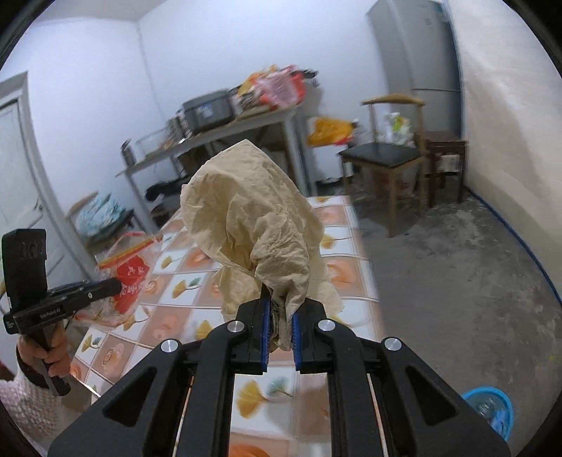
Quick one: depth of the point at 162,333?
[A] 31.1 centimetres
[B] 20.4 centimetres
[A]
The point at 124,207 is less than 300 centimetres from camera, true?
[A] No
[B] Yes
[B]
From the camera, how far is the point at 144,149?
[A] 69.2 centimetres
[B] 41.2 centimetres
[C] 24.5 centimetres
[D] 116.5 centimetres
[D]
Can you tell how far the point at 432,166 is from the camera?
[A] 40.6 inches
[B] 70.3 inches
[A]
